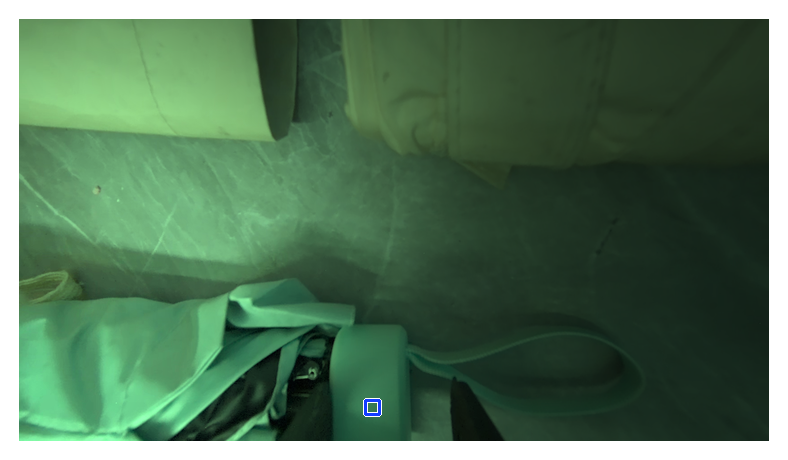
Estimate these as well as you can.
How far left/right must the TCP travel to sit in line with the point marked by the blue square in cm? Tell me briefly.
0.6 cm to the left.

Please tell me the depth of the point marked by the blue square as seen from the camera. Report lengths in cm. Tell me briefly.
8.4 cm, roughly.

